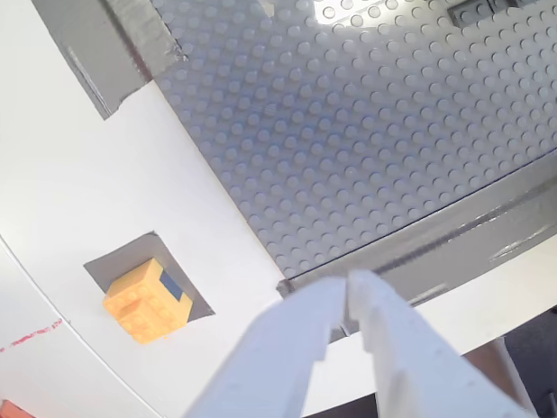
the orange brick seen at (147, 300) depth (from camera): 22.4 cm
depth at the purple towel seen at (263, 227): no purple towel in view
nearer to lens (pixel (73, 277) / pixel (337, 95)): pixel (337, 95)
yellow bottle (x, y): not in view
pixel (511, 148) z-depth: 20.4 cm
